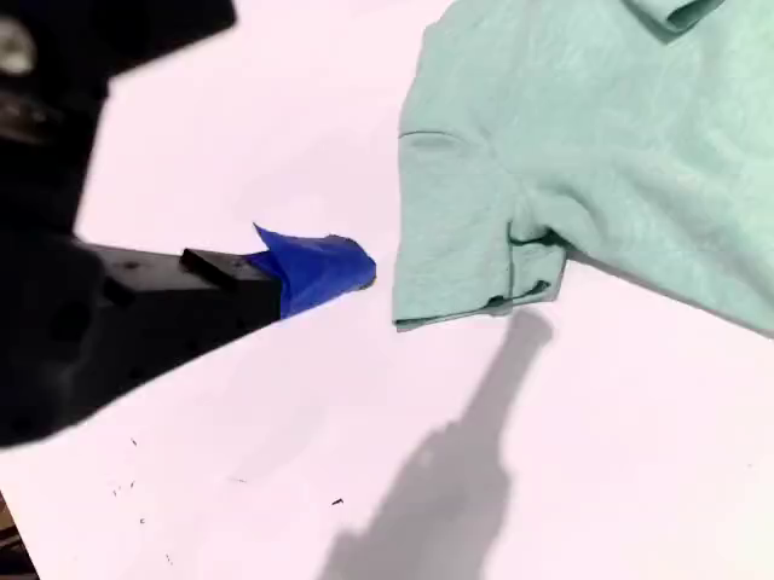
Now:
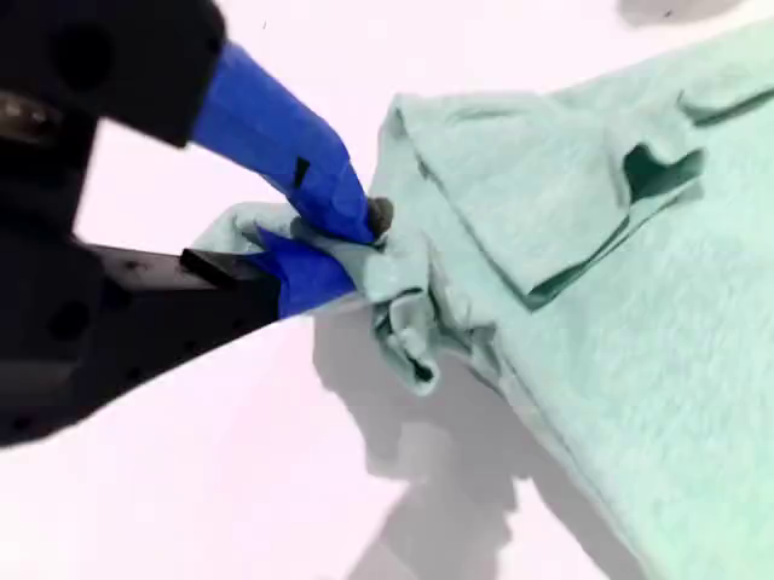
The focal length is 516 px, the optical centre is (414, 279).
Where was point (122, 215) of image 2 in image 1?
[146, 130]
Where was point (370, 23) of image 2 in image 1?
out of view
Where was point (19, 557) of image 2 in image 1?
[82, 438]
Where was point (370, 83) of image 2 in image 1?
out of view
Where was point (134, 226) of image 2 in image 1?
[160, 140]
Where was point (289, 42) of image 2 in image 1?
out of view
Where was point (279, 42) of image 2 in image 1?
out of view
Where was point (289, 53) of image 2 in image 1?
out of view
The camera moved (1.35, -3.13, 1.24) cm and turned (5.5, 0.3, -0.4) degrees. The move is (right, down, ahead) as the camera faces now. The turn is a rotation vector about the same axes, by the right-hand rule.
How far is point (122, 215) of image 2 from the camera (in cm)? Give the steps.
In image 1: (146, 130)
Lens distortion: too large to triangulate
Depth ≈ 37.0 cm
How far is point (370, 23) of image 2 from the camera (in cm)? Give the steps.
In image 1: out of view, so can't triangulate
Depth ≈ 29.9 cm
